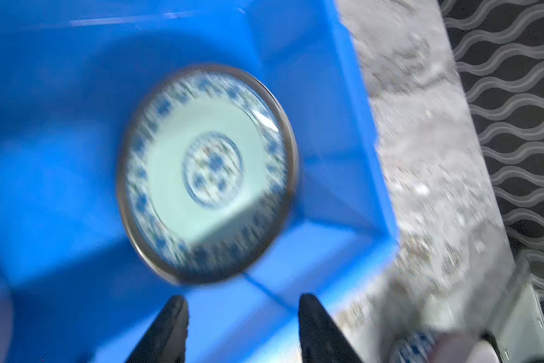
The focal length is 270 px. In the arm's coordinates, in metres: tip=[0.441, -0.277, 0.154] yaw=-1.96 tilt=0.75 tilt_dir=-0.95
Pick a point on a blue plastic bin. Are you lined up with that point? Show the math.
Blue plastic bin: pixel (28, 26)
Where the gripper would land if it went straight down: (173, 255)
Offset right in the image: about -0.099 m
Offset up in the image: about 0.145 m
Image right, in the arm's axes = (cos(yaw), sin(yaw)) = (cos(-1.96), sin(-1.96)) = (-0.379, -0.925)
Image up, in the arm's axes = (-sin(yaw), cos(yaw)) = (0.925, -0.379)
Move = offset right * image right + offset up * image up = -0.099 * (-0.379, -0.925) + 0.145 * (0.925, -0.379) = (0.172, 0.037) m
Target = tip + move = (0.441, -0.277) + (0.172, 0.037) = (0.613, -0.240) m
Distance to move = sqrt(0.172^2 + 0.037^2) = 0.176 m
Lined up (within 0.02 m)? 0.176 >= 0.02, so no
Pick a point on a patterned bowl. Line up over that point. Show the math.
Patterned bowl: pixel (207, 176)
Where the gripper would land if it went straight down: (173, 255)
Offset right in the image: about 0.025 m
Offset up in the image: about 0.051 m
Image right, in the arm's axes = (cos(yaw), sin(yaw)) = (cos(-1.96), sin(-1.96)) = (-0.379, -0.925)
Image up, in the arm's axes = (-sin(yaw), cos(yaw)) = (0.925, -0.379)
Move = offset right * image right + offset up * image up = 0.025 * (-0.379, -0.925) + 0.051 * (0.925, -0.379) = (0.038, -0.042) m
Target = tip + move = (0.441, -0.277) + (0.038, -0.042) = (0.479, -0.319) m
Distance to move = sqrt(0.038^2 + (-0.042)^2) = 0.057 m
Lined up already (within 0.02 m)? 0.057 >= 0.02, so no
